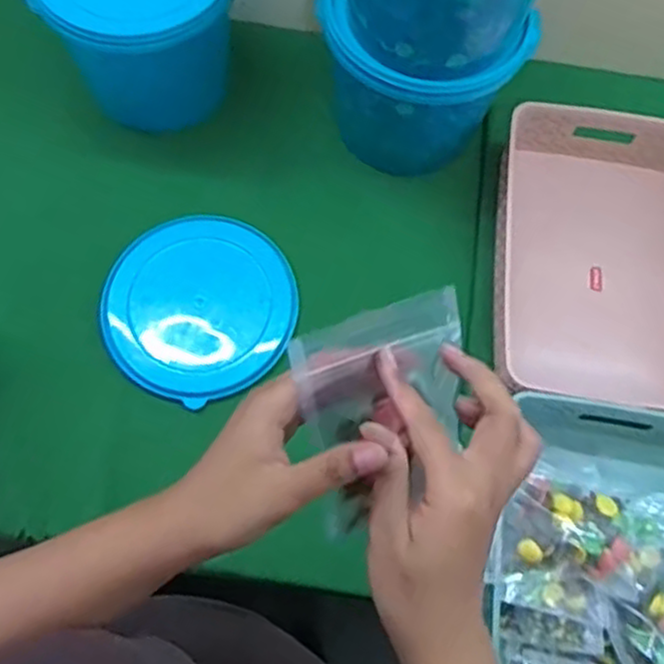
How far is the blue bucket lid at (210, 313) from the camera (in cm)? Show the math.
Endpoints: (99, 309), (299, 309)
Actual span ~ 21.4 cm
Span in pixels = 299 - 99 = 200 px
Focal length ~ 720 px
Distance from the camera = focal length * actual span / span in pixels = 720 * 21.4 / 200 = 77.0 cm
